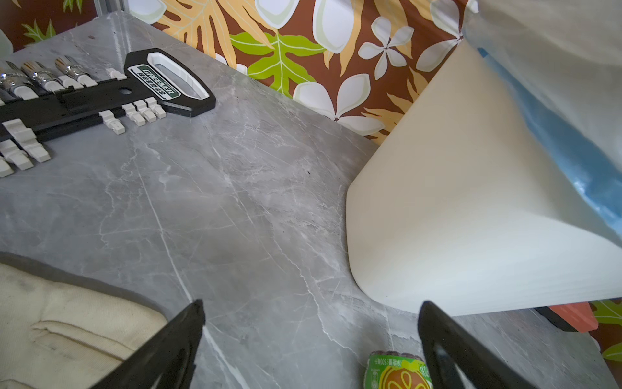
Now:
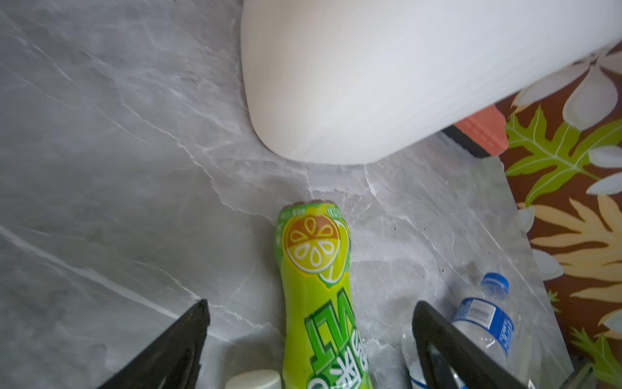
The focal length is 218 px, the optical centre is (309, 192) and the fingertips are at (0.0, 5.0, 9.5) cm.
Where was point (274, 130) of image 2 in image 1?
[373, 280]
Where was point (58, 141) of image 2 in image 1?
[239, 263]
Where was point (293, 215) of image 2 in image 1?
[389, 364]
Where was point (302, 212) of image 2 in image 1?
[398, 363]
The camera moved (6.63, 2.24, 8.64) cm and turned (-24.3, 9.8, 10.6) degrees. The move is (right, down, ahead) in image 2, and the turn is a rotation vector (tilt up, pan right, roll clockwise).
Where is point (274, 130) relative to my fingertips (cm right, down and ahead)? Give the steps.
Match in image 1: (373, 280)
Lens distortion: small
With the camera's turn undone = (373, 280) rotated by (24.3, -9.8, -10.6) degrees = (336, 174)
Disparity in x = 336 − 274 = 62 px
Pixels from centre = 336 − 309 = 27 px
Depth = (focal length × move right − pixels from centre × move ahead) ÷ disparity = (218 × 6.63 − 27 × 8.64) ÷ 62 = (1445.34 − 233.28) ÷ 62 = 1212.06 ÷ 62 = 19.5 cm
Right of the camera ≈ -3.2 cm
Down from the camera ≈ -5.2 cm
From the fingertips = (right, down, depth) − fingertips = (-3.2, -5.2, 19.5) − (0.0, 5.0, 9.5) = (-3.2, -10.2, 10.0) cm
Between the fingers? no
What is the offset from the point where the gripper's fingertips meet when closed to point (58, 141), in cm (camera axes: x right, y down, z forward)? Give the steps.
Match in image 1: (239, 263)
Lens distortion: small
With the camera's turn undone = (239, 263) rotated by (24.3, -9.8, -10.6) degrees = (207, 185)
Disparity in x = 207 − 58 = 149 px
Pixels from centre = 207 − 309 = -102 px
Depth = (focal length × move right − pixels from centre × move ahead) ÷ disparity = (218 × 6.63 − (-102) × 8.64) ÷ 149 = (1445.34 − (-881.28)) ÷ 149 = 2326.62 ÷ 149 = 15.6 cm
Right of the camera ≈ -18.1 cm
Down from the camera ≈ -3.4 cm
From the fingertips = (right, down, depth) − fingertips = (-18.1, -3.4, 15.6) − (0.0, 5.0, 9.5) = (-18.1, -8.4, 6.1) cm
Between the fingers? no
